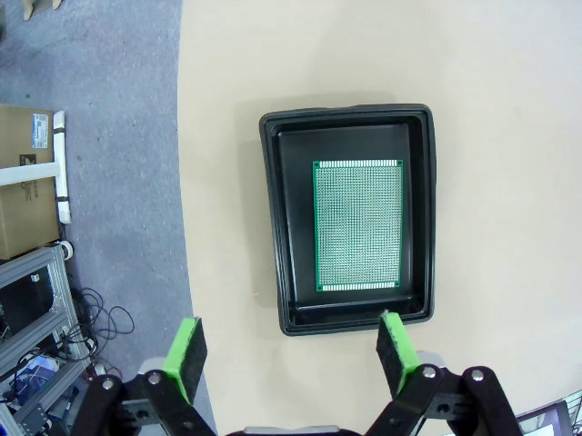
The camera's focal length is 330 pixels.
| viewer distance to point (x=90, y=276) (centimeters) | 125.9 |
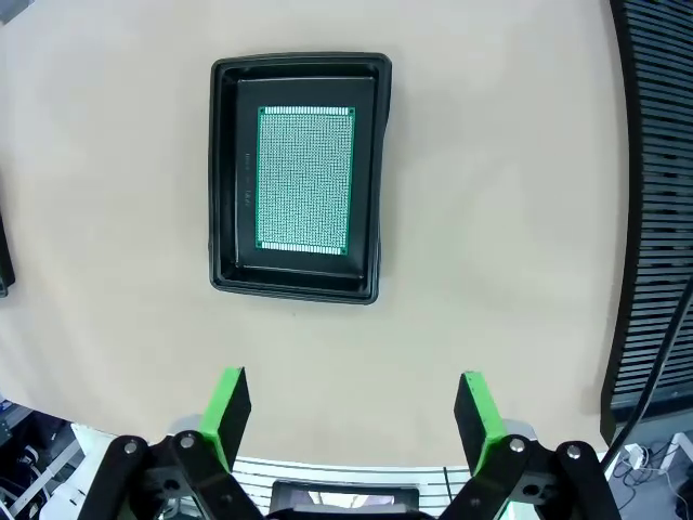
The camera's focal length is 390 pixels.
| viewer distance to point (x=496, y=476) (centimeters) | 8.3 |
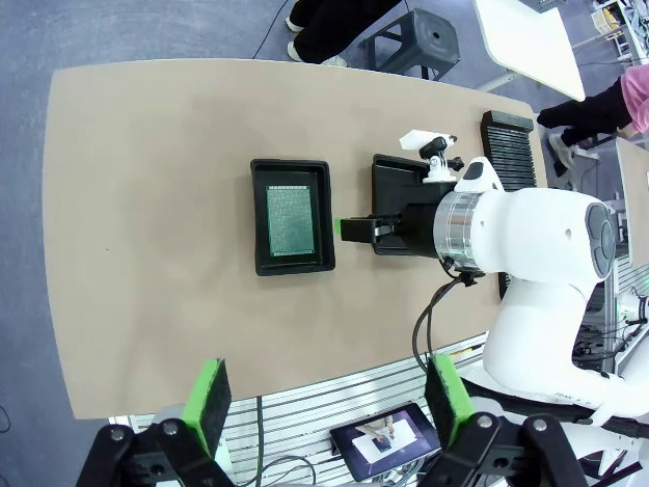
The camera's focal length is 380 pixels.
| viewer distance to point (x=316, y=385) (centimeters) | 79.3 |
